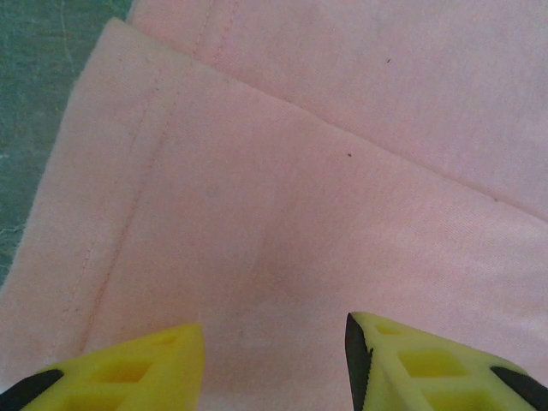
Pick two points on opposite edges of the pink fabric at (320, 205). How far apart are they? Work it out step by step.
Physical size ≈ 16.6 cm
Opposite edges: (34, 204), (542, 207)
Size in the image = √((542 − 34)² + (207 − 204)²) = 508 px
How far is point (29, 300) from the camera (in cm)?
9.5
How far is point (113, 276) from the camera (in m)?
0.10
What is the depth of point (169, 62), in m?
0.09
